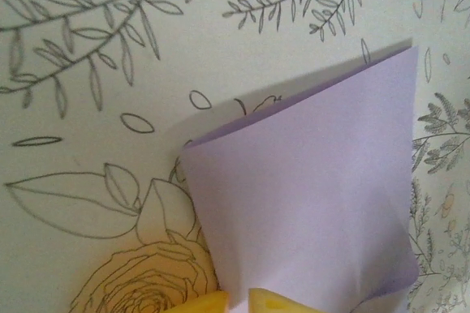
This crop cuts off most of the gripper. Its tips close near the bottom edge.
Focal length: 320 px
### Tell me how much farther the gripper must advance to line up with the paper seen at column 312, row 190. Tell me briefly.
Still 2.4 cm.

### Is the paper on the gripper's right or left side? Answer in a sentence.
Pretty sure it's right.

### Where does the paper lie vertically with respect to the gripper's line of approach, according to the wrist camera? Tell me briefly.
Approximately 2.6 cm up.

